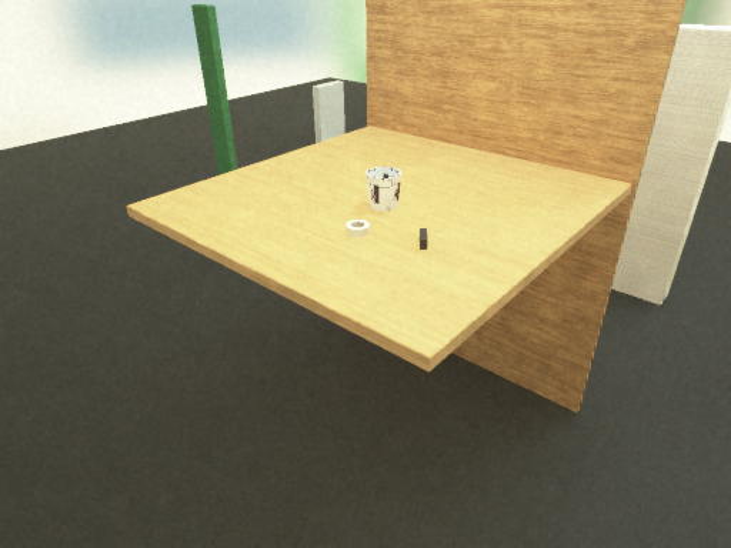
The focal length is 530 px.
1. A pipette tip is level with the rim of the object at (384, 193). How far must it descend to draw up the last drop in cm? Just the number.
8.2
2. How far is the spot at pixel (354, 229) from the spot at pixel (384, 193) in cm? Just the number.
15.1
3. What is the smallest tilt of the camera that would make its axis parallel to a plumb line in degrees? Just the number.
59
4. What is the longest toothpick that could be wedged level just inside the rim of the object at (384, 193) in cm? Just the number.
8.1
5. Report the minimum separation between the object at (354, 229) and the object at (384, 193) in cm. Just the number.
9.6
